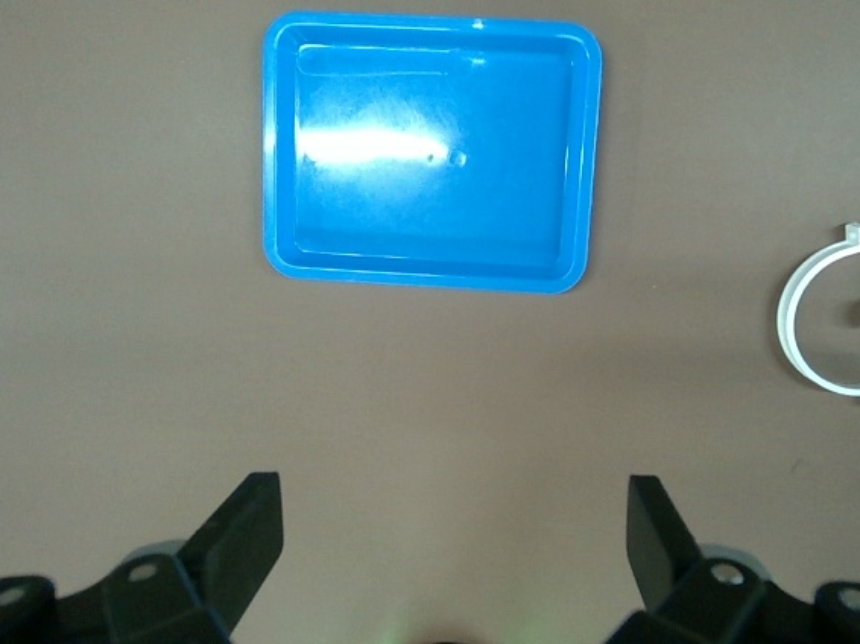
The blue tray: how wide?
33.2 cm.
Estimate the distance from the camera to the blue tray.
61.1 cm.
